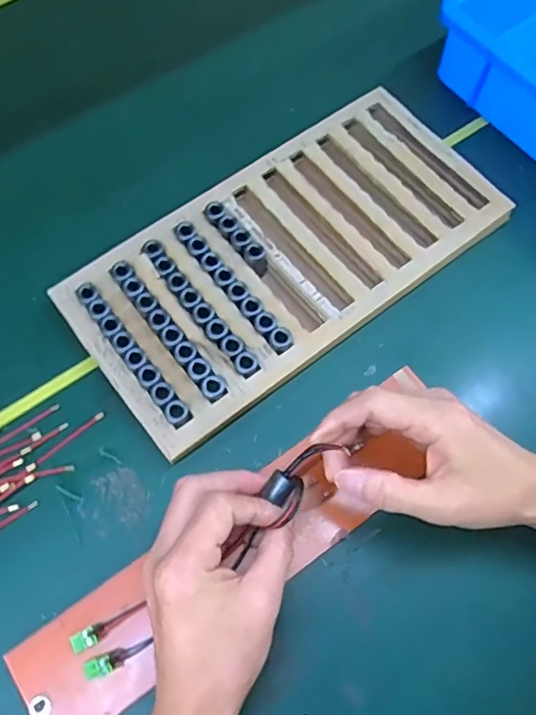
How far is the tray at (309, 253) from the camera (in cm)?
47.8
